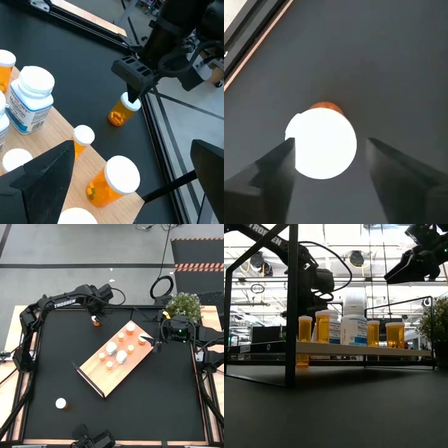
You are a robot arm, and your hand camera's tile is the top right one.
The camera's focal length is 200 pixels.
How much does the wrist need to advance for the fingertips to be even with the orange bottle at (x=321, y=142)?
5 mm
